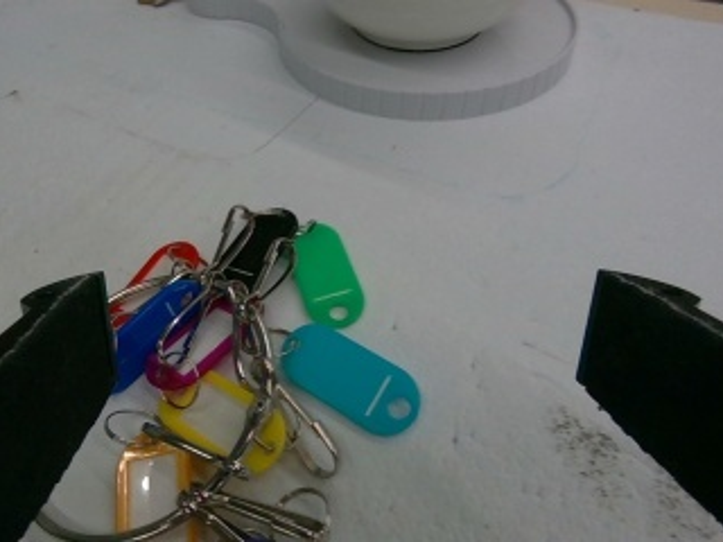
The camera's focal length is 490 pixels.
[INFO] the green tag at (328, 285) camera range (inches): 7.0
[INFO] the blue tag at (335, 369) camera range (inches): 6.1
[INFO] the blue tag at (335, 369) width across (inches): 0.8
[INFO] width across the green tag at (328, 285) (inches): 0.8
